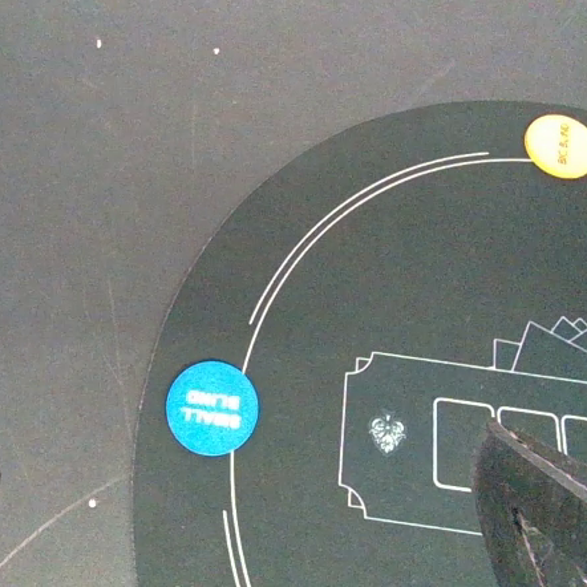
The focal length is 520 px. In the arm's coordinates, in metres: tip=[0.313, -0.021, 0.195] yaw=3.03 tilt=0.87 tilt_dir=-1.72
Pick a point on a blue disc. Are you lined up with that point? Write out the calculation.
Blue disc: at (211, 400)
Going straight down, the gripper lands at: (220, 487)
Gap right in the image ~ -0.005 m
Gap up in the image ~ 0.044 m
Image right, in the arm's axes = (cos(yaw), sin(yaw)) = (cos(3.03), sin(3.03)) = (-0.994, 0.111)
Image up, in the arm's axes = (-sin(yaw), cos(yaw)) = (-0.111, -0.994)
Move = gap right * image right + gap up * image up = -0.005 * (-0.994, 0.111) + 0.044 * (-0.111, -0.994) = (0.000, -0.044) m
Goal = tip + move = (0.313, -0.021) + (0.000, -0.044) = (0.313, -0.065) m
Distance to move = sqrt(0.000**2 + (-0.044)**2) = 0.044 m
Lined up (within 0.02 m)? 0.044 >= 0.02, so no
